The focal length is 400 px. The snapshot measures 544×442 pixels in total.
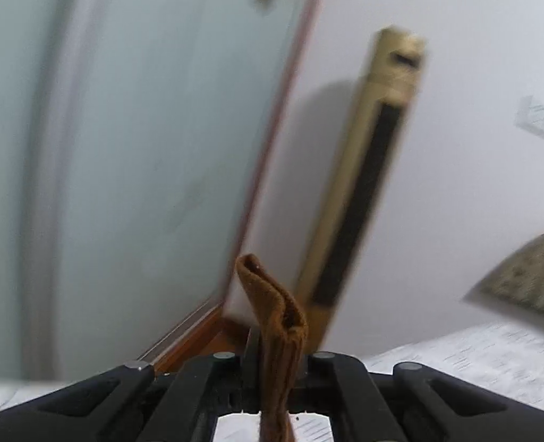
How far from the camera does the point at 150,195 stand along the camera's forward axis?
26.98 inches

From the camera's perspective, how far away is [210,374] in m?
0.087

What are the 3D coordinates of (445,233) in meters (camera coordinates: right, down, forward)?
(0.505, 0.033, 1.076)

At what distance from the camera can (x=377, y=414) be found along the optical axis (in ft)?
0.224

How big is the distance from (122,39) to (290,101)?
0.722 meters

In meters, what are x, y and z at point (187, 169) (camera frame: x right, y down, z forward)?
(-0.169, -0.103, 0.781)

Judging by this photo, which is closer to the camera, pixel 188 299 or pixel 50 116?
pixel 50 116

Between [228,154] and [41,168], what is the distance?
1.834ft

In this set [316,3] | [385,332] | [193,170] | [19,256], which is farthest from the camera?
[385,332]

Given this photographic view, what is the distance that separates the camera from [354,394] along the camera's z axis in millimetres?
77

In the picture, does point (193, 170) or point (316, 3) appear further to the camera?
point (316, 3)

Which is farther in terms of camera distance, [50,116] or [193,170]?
[193,170]

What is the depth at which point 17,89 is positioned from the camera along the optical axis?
1.171ft

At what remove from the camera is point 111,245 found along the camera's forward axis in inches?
24.25

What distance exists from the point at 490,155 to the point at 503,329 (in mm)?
554

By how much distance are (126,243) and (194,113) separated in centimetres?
27.1

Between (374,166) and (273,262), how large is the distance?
508 mm

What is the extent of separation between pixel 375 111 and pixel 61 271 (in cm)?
70.7

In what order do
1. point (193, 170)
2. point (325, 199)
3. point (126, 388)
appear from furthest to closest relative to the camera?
point (325, 199) → point (193, 170) → point (126, 388)

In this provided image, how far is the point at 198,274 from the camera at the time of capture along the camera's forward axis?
101.7cm

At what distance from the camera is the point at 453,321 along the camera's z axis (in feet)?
3.628

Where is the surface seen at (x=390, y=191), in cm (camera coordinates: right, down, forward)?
(33.9, -8.6, 110.5)

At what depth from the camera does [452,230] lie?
1.068m
